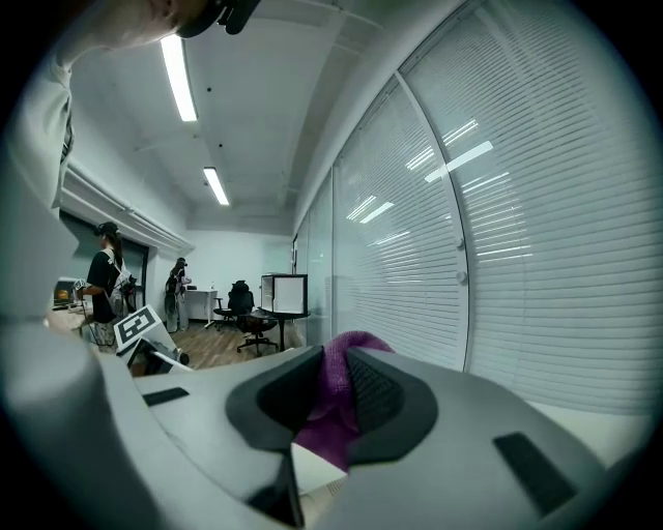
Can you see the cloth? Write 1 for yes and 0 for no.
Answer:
1
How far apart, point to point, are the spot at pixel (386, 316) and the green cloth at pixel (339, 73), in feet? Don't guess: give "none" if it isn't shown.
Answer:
none
